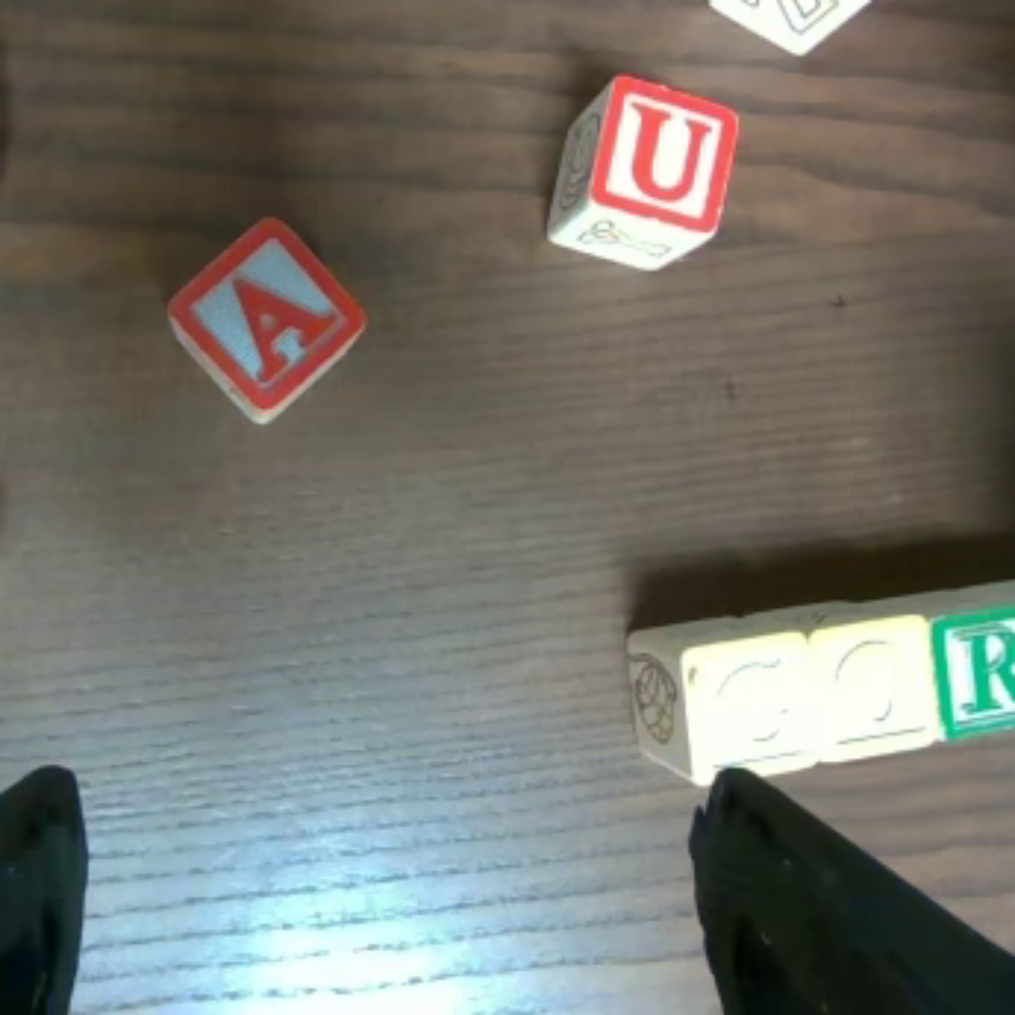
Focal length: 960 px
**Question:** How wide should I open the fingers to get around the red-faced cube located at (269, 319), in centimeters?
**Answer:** 3.1 centimeters

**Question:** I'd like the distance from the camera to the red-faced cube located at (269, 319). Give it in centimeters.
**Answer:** 19.2 centimeters

